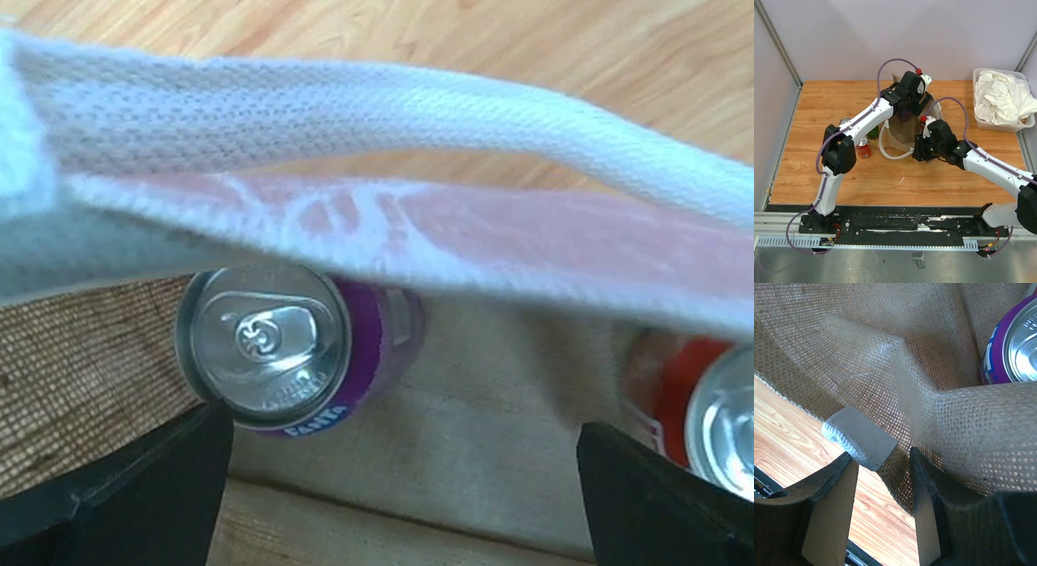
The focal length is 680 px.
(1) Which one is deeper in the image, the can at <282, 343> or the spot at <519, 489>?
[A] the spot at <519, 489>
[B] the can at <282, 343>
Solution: A
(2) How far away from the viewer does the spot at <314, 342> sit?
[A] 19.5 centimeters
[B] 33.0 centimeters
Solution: A
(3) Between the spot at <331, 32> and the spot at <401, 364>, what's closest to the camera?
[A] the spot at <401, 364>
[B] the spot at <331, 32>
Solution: A
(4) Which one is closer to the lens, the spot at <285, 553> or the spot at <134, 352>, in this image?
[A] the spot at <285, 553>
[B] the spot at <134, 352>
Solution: B
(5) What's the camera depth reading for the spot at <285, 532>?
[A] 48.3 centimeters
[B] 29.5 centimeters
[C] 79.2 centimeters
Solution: B
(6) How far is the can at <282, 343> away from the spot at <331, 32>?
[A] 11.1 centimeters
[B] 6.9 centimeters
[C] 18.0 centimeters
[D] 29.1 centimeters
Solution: C
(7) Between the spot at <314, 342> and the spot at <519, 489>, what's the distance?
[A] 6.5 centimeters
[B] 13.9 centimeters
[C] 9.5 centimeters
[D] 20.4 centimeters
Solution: B
